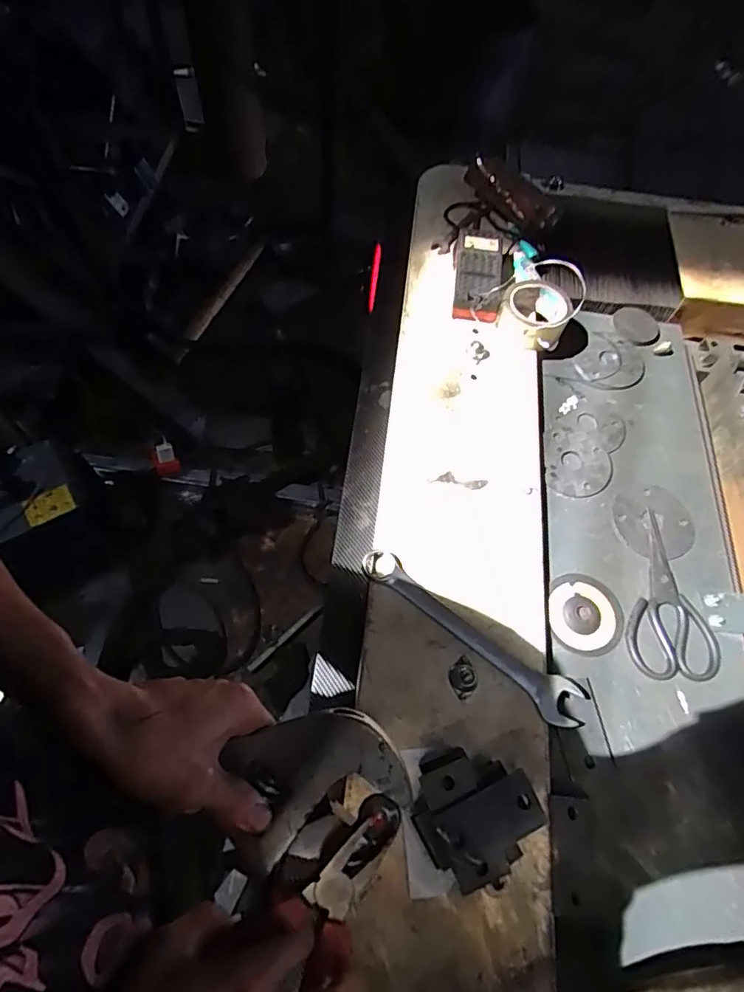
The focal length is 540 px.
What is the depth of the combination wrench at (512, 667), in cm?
61.5
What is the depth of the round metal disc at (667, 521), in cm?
72.1
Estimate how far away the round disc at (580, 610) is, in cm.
65.6
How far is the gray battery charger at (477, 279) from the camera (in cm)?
83.8
